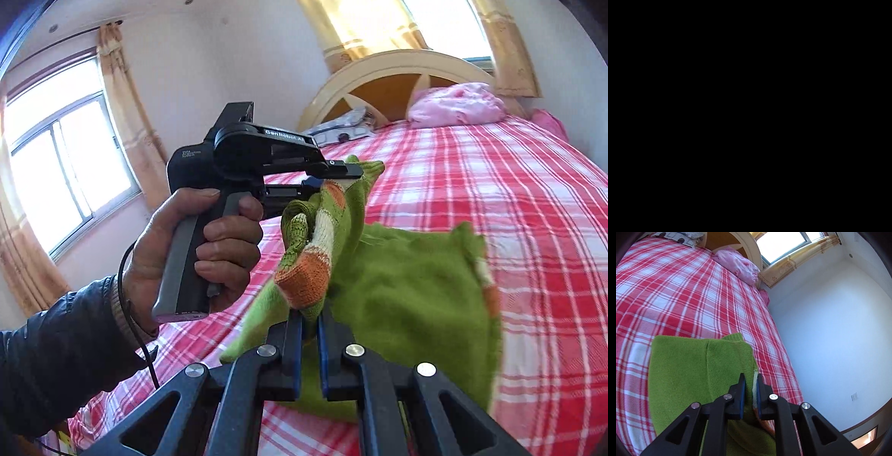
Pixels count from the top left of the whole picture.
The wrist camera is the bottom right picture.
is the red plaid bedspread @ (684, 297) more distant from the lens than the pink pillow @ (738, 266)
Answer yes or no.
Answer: No
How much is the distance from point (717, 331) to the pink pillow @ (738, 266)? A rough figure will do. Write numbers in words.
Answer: Thirty-six inches
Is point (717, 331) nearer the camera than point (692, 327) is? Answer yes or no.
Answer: No
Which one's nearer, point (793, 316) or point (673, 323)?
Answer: Point (673, 323)
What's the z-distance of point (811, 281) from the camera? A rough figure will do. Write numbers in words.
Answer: Sixty-one inches
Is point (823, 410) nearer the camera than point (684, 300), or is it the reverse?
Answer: Point (684, 300)
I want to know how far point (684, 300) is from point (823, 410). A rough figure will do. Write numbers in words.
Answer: Sixty-five inches
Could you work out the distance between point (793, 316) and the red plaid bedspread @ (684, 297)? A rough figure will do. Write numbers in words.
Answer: Sixty-eight inches
